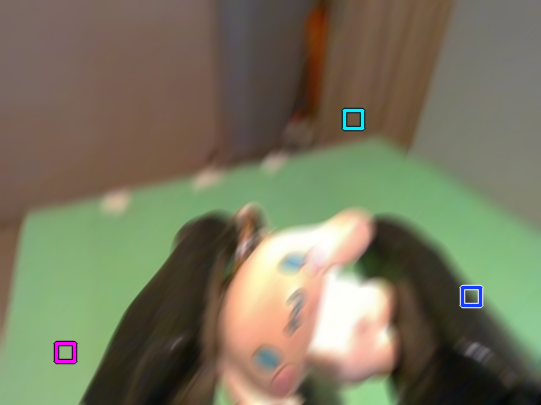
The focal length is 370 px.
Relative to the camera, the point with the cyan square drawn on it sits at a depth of 981 mm.
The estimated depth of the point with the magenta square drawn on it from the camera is 341 mm.
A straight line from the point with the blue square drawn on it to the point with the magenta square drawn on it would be 378 mm long.
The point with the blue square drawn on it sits 65 mm from the camera.
